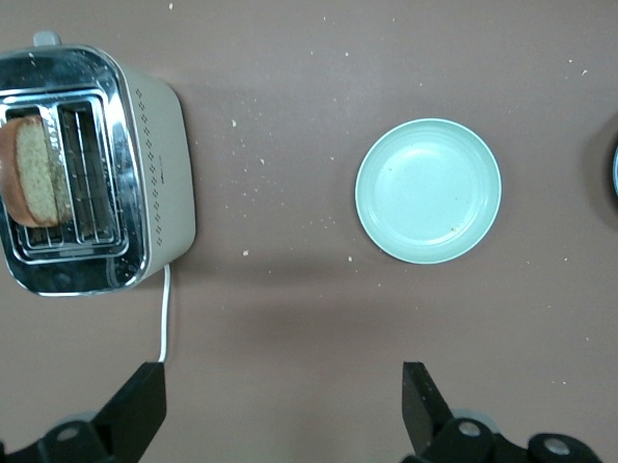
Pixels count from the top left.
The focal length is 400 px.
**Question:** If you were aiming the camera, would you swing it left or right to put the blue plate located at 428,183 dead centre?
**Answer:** Right

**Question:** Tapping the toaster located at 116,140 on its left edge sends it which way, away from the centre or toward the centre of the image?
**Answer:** Toward the centre

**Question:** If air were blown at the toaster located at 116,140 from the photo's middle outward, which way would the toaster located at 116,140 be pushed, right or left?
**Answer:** Left

